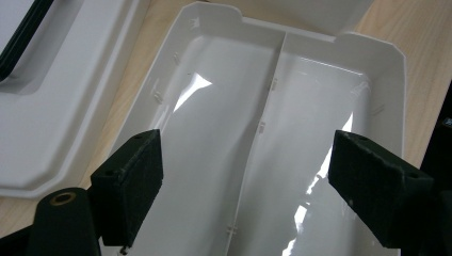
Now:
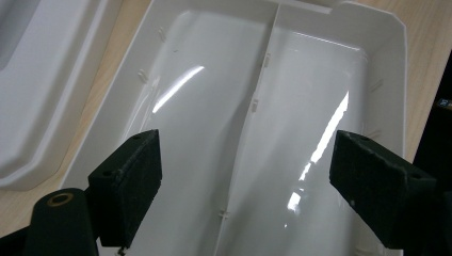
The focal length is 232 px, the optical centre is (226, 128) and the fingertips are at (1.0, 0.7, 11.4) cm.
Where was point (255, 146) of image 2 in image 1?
[262, 165]
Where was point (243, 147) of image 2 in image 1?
[251, 165]
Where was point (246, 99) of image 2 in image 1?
[254, 120]
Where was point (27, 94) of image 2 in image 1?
[56, 113]
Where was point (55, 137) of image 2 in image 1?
[79, 153]
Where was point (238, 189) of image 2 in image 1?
[245, 204]
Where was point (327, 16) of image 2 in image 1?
[331, 44]
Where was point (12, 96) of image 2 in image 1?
[43, 115]
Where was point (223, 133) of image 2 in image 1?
[232, 152]
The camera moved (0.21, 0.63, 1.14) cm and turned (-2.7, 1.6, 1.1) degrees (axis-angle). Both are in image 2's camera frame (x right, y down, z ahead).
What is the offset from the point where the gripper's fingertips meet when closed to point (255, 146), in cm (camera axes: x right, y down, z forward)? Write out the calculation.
Match in image 1: (262, 165)
Lens distortion: small
Corrected for the turn = (262, 165) rotated by (2.7, -1.6, -1.1) degrees = (256, 153)
Shift in y = 153 - 146 = 7 px, too small to triangulate
Estimated depth ~ 16.4 cm
Right of the camera = (x - centre x) * depth / focal length = (255 - 226) * 16.4 / 232 = 2.0 cm
Down from the camera = (y - centre y) * depth / focal length = (146 - 128) * 16.4 / 232 = 1.3 cm
From the fingertips = (right, down, depth) - fingertips = (2.0, 1.3, 16.4) - (1.0, 0.7, 11.4) = (1.0, 0.6, 5.0) cm
Would closing now pinch that exact spot? no
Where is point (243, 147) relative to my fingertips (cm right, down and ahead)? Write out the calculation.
Match in image 1: (251, 165)
Lens distortion: small
Corrected for the turn = (251, 165) rotated by (2.7, -1.6, -1.1) degrees = (245, 153)
Shift in y = 153 - 147 = 6 px, too small to triangulate
Estimated depth ~ 16.4 cm
Right of the camera = (x - centre x) * depth / focal length = (243 - 226) * 16.4 / 232 = 1.2 cm
Down from the camera = (y - centre y) * depth / focal length = (147 - 128) * 16.4 / 232 = 1.3 cm
From the fingertips = (right, down, depth) - fingertips = (1.2, 1.3, 16.4) - (1.0, 0.7, 11.4) = (0.2, 0.6, 5.0) cm
Would closing now pinch that exact spot? no
